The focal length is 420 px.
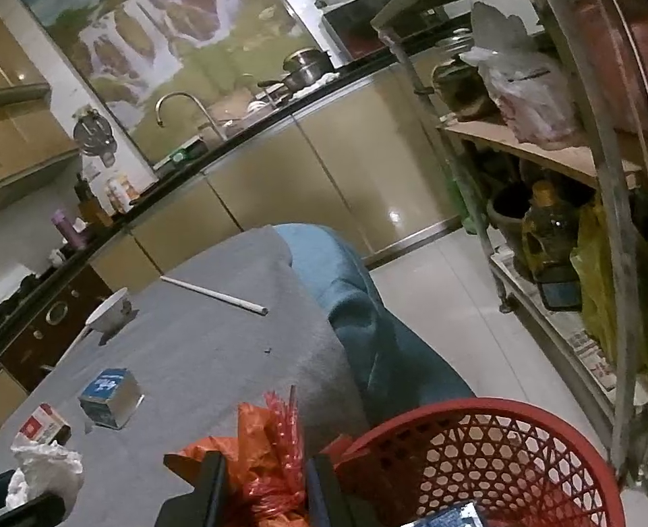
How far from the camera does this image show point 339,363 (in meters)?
0.34

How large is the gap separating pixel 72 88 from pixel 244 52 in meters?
0.98

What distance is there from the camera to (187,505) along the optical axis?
7.9 centimetres

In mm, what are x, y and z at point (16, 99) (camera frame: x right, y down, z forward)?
(-1534, -983, 1634)

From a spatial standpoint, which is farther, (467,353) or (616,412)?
(467,353)

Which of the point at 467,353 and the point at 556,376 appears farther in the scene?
the point at 467,353

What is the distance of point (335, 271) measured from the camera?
473mm

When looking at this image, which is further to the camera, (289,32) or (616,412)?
(289,32)

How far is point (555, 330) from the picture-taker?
2.488 ft

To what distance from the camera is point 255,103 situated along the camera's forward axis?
1839 millimetres

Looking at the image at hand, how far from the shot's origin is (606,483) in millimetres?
183

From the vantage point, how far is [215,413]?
0.35 m

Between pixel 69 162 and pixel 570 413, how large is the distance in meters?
2.52

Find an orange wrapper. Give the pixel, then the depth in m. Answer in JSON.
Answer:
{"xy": [274, 486], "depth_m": 0.109}

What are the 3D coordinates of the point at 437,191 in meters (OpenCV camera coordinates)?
(0.477, -0.310, 1.682)

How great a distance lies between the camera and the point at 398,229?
5.738 ft

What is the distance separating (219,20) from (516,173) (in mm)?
1662

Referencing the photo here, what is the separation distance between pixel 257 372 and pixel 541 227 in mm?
625
